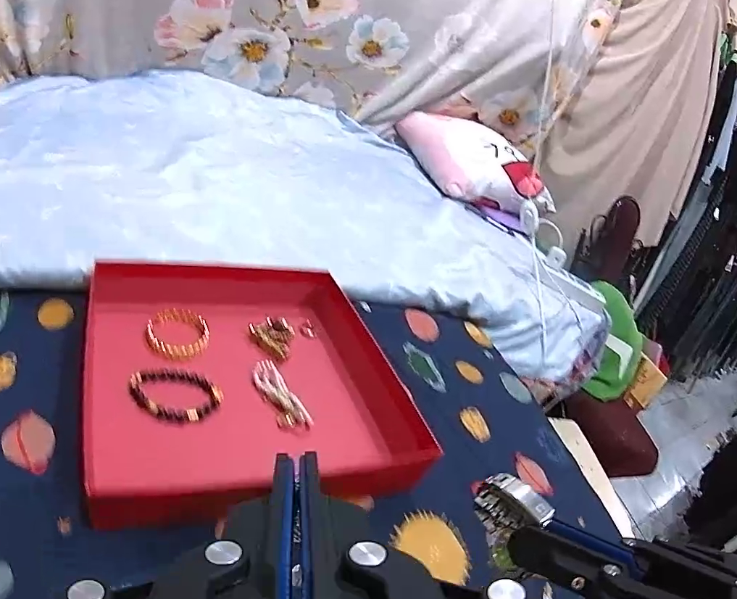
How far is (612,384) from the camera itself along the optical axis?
1219 mm

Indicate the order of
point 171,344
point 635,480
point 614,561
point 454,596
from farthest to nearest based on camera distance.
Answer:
point 635,480, point 171,344, point 614,561, point 454,596

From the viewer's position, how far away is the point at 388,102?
3.878ft

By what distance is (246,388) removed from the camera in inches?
14.00

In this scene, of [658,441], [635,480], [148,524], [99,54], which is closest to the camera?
[148,524]

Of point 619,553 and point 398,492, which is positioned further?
point 398,492

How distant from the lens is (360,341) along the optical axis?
409 mm

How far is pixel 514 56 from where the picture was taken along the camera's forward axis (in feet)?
3.598

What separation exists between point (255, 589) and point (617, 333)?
1377 millimetres

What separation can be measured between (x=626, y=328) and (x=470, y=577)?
3.853 feet

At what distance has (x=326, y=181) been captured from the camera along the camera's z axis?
794 millimetres

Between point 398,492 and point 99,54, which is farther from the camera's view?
point 99,54

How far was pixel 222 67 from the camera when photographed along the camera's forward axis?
0.993 m

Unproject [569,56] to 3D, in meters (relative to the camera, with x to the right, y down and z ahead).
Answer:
(0.619, -0.725, 1.088)

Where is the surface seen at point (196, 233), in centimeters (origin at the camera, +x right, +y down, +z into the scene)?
(-19.0, -7.7, 46.8)

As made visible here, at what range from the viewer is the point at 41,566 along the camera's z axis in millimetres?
168

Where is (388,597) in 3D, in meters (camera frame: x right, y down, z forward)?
(0.005, 0.049, 0.062)

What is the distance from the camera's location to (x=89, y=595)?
0.051 metres

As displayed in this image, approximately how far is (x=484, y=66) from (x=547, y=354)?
86.2 cm

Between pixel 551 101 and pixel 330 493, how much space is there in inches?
51.53

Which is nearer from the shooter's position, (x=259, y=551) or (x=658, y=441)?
(x=259, y=551)

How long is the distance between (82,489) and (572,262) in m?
1.351

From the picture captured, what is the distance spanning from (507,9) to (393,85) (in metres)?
0.422
